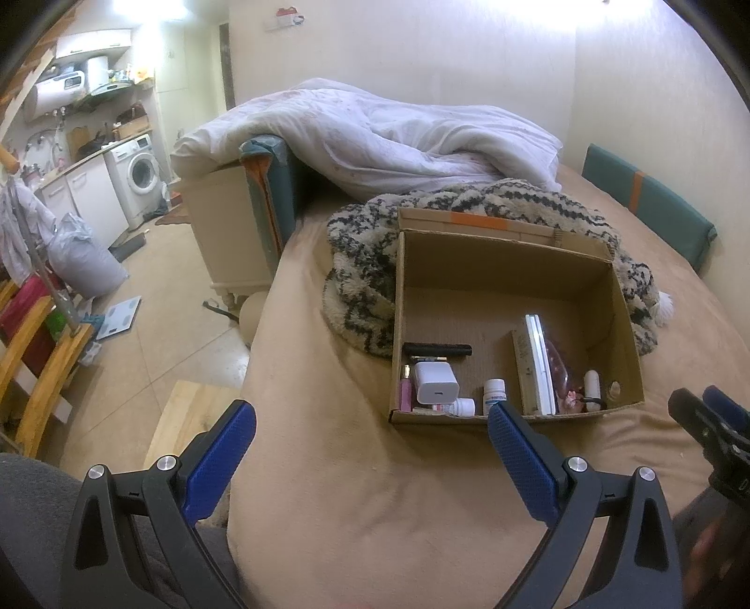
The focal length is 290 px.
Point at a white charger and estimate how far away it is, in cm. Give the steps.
Location: (436, 383)
Opposite edges: (414, 383), (457, 381)
Span in the image = √((457 - 414)² + (383 - 381)²) = 43 px
Actual span ≈ 4.3 cm
Distance from the camera = focal length × actual span / span in the image = 290 × 4.3 / 43 = 29.0 cm
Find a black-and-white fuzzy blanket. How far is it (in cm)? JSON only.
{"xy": [363, 231], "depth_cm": 42.9}
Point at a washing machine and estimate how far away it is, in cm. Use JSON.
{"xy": [139, 187], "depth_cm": 184.4}
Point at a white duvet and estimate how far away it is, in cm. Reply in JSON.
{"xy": [371, 144], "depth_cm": 51.7}
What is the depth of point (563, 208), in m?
0.48
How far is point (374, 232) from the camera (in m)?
0.44
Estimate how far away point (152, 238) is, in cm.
169.1
